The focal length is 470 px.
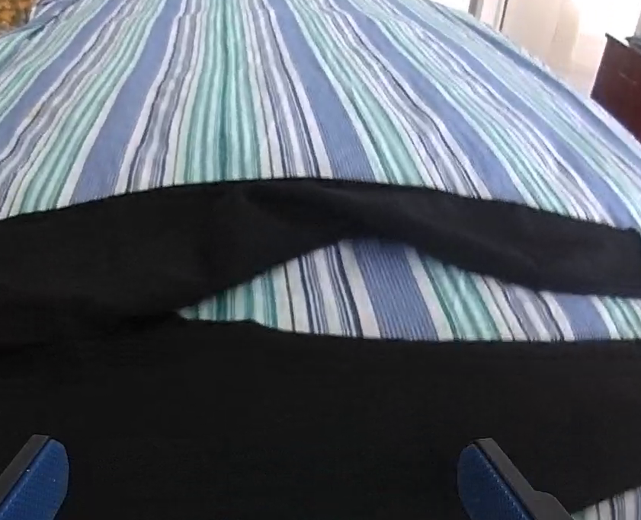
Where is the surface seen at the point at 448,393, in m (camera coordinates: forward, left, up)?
(0.332, -0.097, -0.097)

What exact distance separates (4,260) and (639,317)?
66.7 cm

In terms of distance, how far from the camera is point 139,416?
0.292m

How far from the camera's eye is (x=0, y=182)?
488 millimetres

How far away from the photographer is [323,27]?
1.057m

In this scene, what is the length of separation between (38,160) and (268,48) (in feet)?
1.796

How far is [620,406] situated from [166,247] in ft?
1.416

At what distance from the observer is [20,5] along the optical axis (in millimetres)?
1091

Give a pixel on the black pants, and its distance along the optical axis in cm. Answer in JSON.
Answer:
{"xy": [267, 413], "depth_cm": 30.7}

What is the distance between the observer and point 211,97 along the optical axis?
695mm

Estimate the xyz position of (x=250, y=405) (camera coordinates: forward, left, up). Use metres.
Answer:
(0.310, 0.047, -0.100)

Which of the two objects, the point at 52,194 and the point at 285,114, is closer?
the point at 52,194

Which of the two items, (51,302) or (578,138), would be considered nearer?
(51,302)

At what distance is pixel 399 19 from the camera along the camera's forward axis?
3.956ft

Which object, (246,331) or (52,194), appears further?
(52,194)

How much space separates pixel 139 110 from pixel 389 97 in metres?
0.395

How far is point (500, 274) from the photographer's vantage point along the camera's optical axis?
1.470 feet

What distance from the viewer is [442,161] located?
1.976 feet
